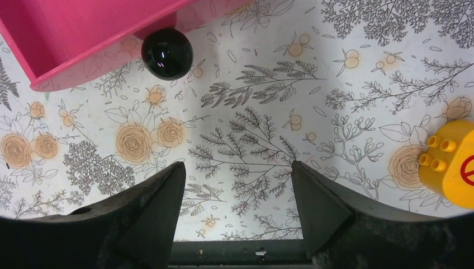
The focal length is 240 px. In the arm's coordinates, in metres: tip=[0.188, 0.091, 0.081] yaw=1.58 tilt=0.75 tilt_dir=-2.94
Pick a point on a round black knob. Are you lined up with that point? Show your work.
Round black knob: pixel (166, 50)
Going straight down, the gripper lands at: (253, 145)
Error right in the picture ≈ -0.039 m
Error up in the picture ≈ 0.069 m
Picture right, in the arm's axes = (cos(yaw), sin(yaw)) = (cos(1.58), sin(1.58)) = (-0.009, 1.000)
Picture up, in the arm's axes = (-sin(yaw), cos(yaw)) = (-1.000, -0.009)
Move = error right × picture right + error up × picture up = -0.039 × (-0.009, 1.000) + 0.069 × (-1.000, -0.009) = (-0.069, -0.040) m
New position = tip + move = (0.188, 0.091) + (-0.069, -0.040) = (0.119, 0.051) m
Distance to move = √((-0.069)² + (-0.040)²) = 0.080 m
Lined up (within 0.02 m)? 0.080 ≥ 0.02, so no
